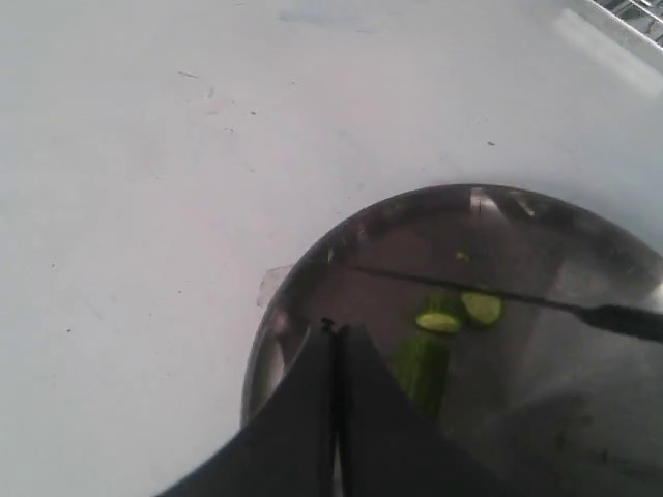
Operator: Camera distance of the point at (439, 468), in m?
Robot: About 0.065 m from the camera.
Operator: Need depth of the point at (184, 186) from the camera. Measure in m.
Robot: About 0.331 m from the camera.
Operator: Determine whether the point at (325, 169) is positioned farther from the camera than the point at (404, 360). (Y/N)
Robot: Y
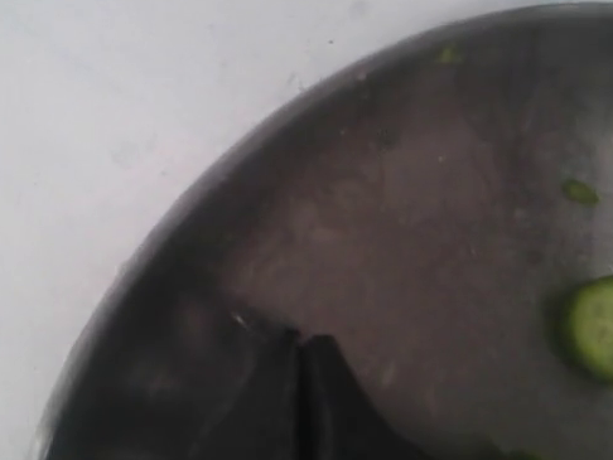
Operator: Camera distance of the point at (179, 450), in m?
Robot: About 0.131 m from the camera.
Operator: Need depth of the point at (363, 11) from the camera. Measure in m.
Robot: About 0.153 m from the camera.
